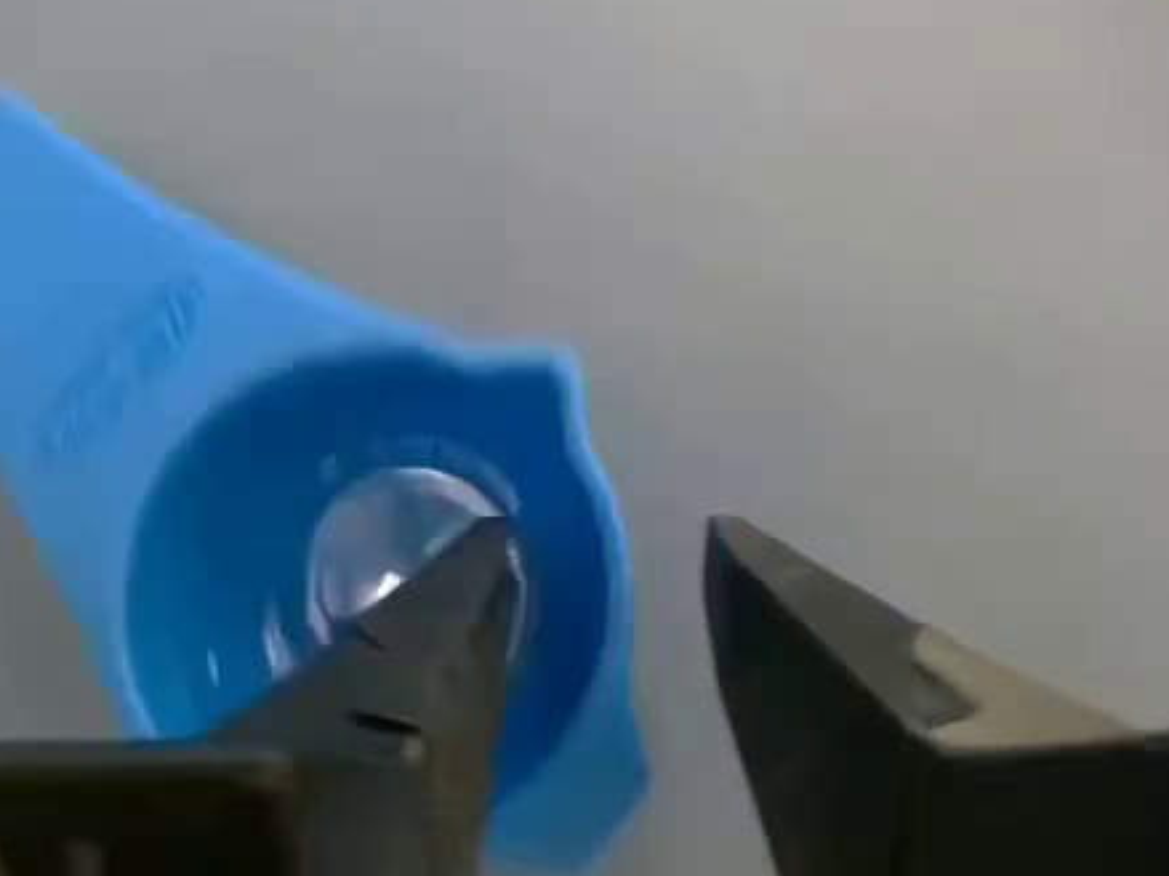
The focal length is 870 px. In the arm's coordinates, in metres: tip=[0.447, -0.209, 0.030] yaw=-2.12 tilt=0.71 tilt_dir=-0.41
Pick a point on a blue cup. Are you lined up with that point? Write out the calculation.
Blue cup: at (323, 555)
Where the gripper would land, going straight down: (630, 573)
Error right in the image ≈ -0.036 m
Error up in the image ≈ 0.000 m
Image right, in the arm's axes = (cos(yaw), sin(yaw)) = (cos(-2.12), sin(-2.12)) = (-0.522, -0.853)
Image up, in the arm's axes = (-sin(yaw), cos(yaw)) = (0.853, -0.522)
Move = error right × image right + error up × image up = -0.036 × (-0.522, -0.853) + 0.000 × (0.853, -0.522) = (0.019, 0.031) m
Goal = tip + move = (0.447, -0.209) + (0.019, 0.031) = (0.466, -0.178) m
Distance to move = √(0.019² + 0.031²) = 0.036 m
Lined up (within 0.02 m)? 0.036 ≥ 0.02, so no
